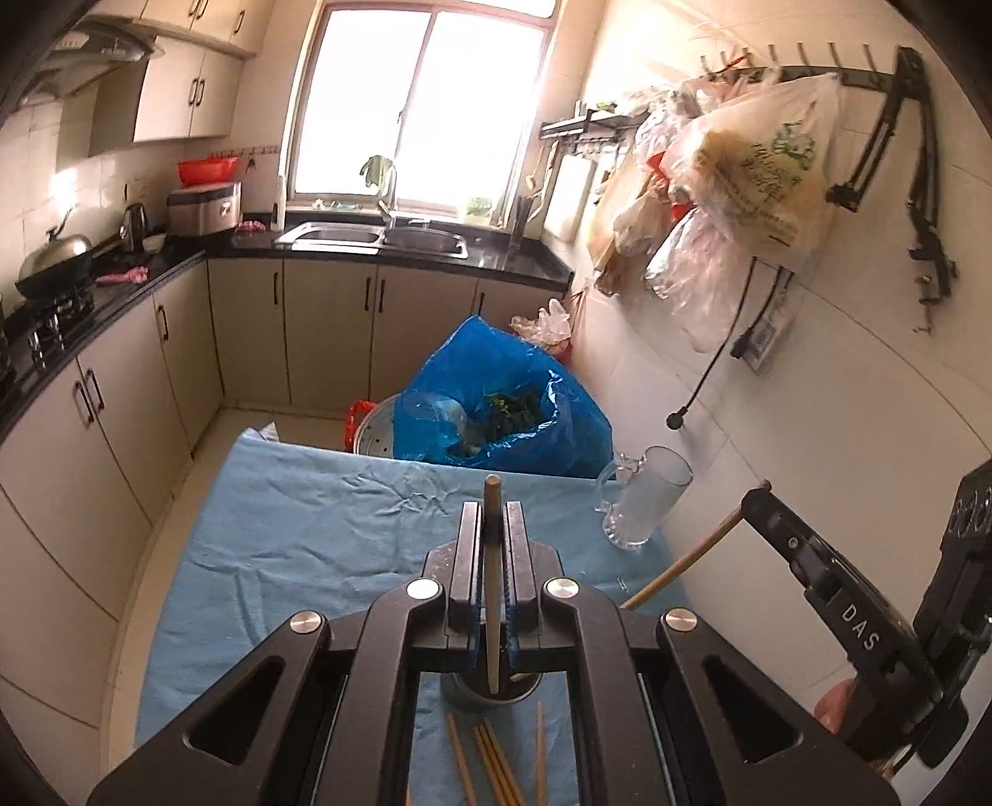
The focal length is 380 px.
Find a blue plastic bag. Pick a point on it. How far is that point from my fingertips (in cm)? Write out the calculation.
Where the fingertips would meet: at (492, 514), depth: about 13.1 cm
Blue plastic bag: at (480, 362), depth: about 79.5 cm
Ahead = object depth - fingertip depth = 79.5 - 13.1 = 66.4 cm
Right of the fingertips: about -2.5 cm
Down from the fingertips: about -14.5 cm
Straight-line distance = sqrt(ahead^2 + right^2 + down^2) = sqrt(66.4^2 + (-2.5)^2 + (-14.5)^2) = 68.0 cm
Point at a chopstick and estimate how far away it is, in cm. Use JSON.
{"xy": [452, 728], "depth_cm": 28.9}
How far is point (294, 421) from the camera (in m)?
1.539
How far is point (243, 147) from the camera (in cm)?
121.2
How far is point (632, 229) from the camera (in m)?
0.771
